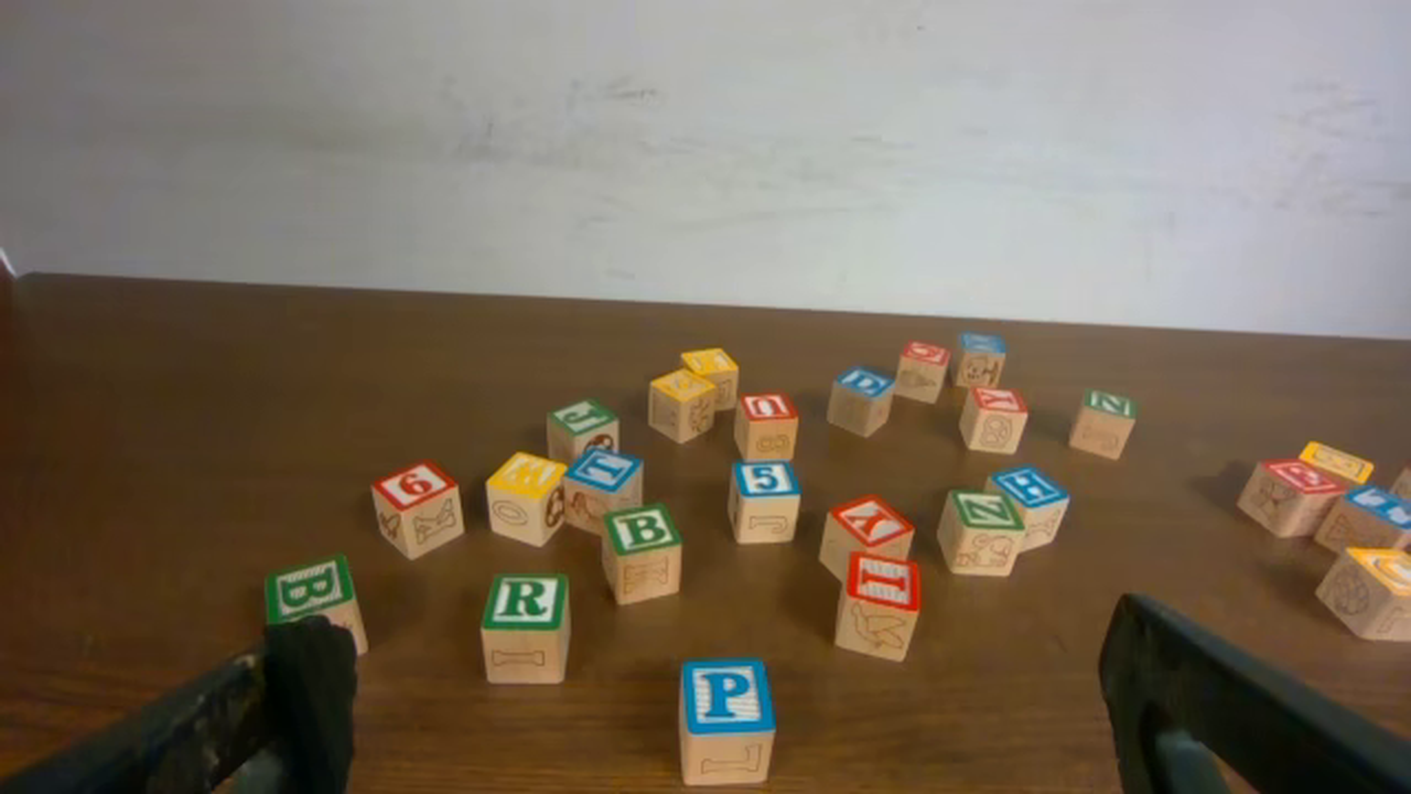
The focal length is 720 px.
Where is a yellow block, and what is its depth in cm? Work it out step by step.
Pixel: (532, 475)
Endpoints: (500, 467), (558, 484)
Apparent size = √((558 − 500)² + (484 − 467)²) = 60 px
Actual size ≈ 3.1 cm
Depth = focal length × actual size ÷ apparent size = 720 × 3.1 ÷ 60 = 37.2 cm
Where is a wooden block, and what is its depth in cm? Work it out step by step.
Pixel: (525, 605)
Endpoints: (525, 574), (525, 682)
Apparent size = 682 − 574 = 108 px
Actual size ≈ 4.2 cm
Depth = focal length × actual size ÷ apparent size = 720 × 4.2 ÷ 108 = 28.0 cm
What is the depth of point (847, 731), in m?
0.278
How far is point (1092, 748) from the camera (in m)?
0.276
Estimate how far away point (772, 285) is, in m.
0.624
